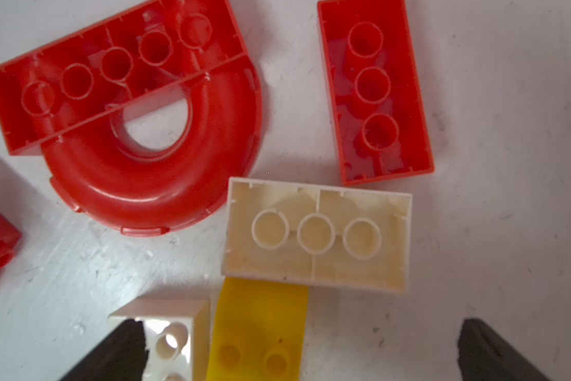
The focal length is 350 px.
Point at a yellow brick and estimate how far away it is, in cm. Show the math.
Position in the image: (260, 321)
Edges: (209, 363), (298, 374)
Apparent size = √((298 - 209)² + (374 - 363)²) = 90 px
Real size ≈ 3.2 cm
Depth = focal length · real size / apparent size = 350 · 3.2 / 90 = 12.4 cm
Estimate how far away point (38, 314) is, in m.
0.146
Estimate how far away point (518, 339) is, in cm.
13.5
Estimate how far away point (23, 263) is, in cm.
14.9
